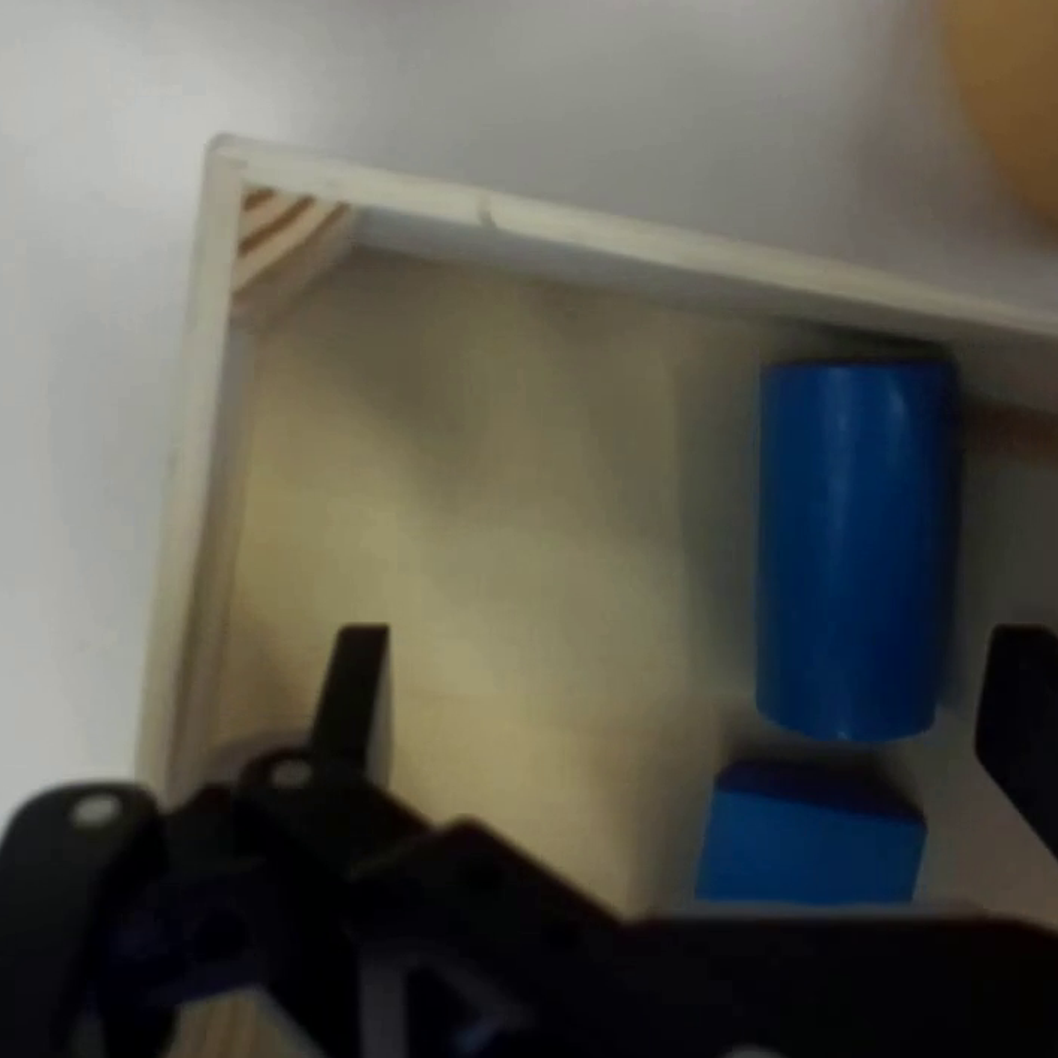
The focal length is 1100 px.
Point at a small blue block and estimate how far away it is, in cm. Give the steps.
Position in the image: (810, 839)
Opposite edges: (704, 829), (924, 836)
Span in pixels = sqrt((924 - 704)^2 + (836 - 829)^2) = 220 px
Real span: about 3.7 cm
Distance = focal length * real span / span in pixels = 1100 * 3.7 / 220 = 18.5 cm
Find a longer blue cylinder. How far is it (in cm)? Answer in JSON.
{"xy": [854, 552], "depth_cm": 17.6}
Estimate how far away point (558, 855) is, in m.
0.21
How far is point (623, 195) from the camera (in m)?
0.19
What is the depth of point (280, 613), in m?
0.19
